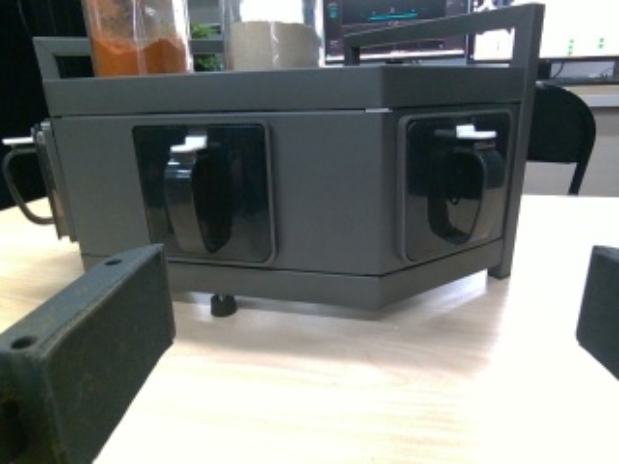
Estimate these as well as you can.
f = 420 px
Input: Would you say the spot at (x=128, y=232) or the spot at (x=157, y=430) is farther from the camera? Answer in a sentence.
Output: In terms of distance to the camera, between the spot at (x=128, y=232) and the spot at (x=157, y=430) the larger belongs to the spot at (x=128, y=232).
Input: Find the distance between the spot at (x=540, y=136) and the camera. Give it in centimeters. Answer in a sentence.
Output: As far as I can tell, the spot at (x=540, y=136) is 90.3 cm from the camera.
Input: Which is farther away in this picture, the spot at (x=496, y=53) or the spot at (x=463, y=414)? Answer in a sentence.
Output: Between the spot at (x=496, y=53) and the spot at (x=463, y=414), the more distant from the lens is the spot at (x=496, y=53).
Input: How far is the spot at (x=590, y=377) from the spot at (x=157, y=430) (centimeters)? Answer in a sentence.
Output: Going straight from the spot at (x=590, y=377) to the spot at (x=157, y=430) covers 18.9 cm.
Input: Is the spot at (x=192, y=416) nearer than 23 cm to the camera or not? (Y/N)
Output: Y
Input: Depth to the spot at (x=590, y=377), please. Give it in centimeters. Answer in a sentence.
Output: The distance from the camera to the spot at (x=590, y=377) is 18.3 cm.
